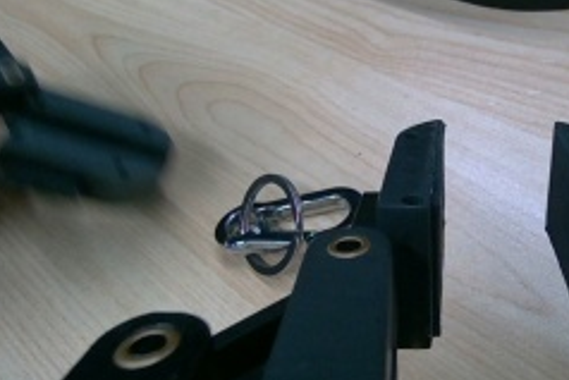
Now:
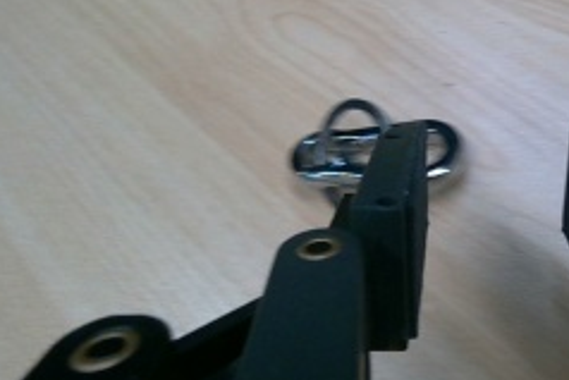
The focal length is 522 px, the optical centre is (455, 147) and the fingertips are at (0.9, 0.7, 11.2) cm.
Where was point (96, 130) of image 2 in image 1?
[40, 219]
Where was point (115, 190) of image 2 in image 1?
[56, 273]
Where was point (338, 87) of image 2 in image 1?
[261, 163]
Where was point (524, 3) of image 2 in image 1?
[425, 78]
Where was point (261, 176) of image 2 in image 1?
[192, 249]
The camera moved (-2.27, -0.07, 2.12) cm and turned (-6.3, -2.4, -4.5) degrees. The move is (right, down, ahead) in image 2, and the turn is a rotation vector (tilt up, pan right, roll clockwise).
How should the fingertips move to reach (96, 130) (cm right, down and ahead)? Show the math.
Same point in image 1: (40, 219)
Lens distortion: small, but the point shifts too little to triangulate reliably
Estimated depth ~ 17.2 cm
Right of the camera ~ -12.0 cm
Down from the camera ~ -0.6 cm
From the fingertips = (right, down, depth) - fingertips = (-12.0, -0.6, 17.2) - (0.9, 0.7, 11.2) = (-12.9, -1.3, 6.0) cm
Between the fingers? no
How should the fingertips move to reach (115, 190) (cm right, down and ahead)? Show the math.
Same point in image 1: (56, 273)
Lens distortion: small, but the point shifts too little to triangulate reliably
Estimated depth ~ 15.7 cm
Right of the camera = (x - centre x) * depth / focal length = (115 - 455) * 15.7 / 522 = -10.2 cm
Down from the camera = (y - centre y) * depth / focal length = (190 - 147) * 15.7 / 522 = 1.3 cm
From the fingertips = (right, down, depth) - fingertips = (-10.2, 1.3, 15.7) - (0.9, 0.7, 11.2) = (-11.1, 0.6, 4.5) cm
Between the fingers? no
